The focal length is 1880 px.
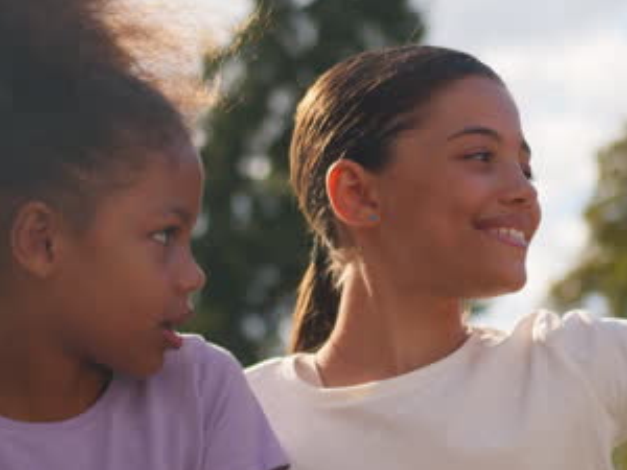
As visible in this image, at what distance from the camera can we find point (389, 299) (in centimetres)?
321

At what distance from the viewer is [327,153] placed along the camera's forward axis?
3.39 m

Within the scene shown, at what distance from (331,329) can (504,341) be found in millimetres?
525

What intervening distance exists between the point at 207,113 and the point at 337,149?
14.4 inches

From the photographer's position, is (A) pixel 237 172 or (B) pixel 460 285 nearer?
(B) pixel 460 285

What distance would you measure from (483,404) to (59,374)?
0.69 m

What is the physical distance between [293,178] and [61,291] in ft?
3.00

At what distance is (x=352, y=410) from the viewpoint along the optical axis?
10.0 ft

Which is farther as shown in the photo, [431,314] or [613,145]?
[613,145]

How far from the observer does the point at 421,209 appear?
3172 mm

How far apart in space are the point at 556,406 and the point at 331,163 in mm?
667

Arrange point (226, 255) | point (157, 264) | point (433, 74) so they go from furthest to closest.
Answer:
point (226, 255), point (433, 74), point (157, 264)

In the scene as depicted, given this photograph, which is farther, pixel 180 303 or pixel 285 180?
pixel 285 180

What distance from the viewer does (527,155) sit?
10.7 ft

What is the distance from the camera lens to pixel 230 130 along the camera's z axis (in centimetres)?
2765

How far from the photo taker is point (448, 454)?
296 centimetres

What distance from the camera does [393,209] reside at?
10.5 feet

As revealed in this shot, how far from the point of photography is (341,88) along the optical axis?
340cm

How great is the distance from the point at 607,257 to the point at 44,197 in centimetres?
3414

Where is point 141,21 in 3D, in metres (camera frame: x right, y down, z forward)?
(-0.26, -0.32, 2.90)

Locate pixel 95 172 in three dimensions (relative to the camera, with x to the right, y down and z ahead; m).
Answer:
(-0.31, -0.09, 2.73)

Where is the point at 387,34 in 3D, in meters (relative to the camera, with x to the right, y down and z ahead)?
(1.09, -2.94, 27.78)

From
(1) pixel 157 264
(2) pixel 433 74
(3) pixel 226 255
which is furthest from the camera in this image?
(3) pixel 226 255
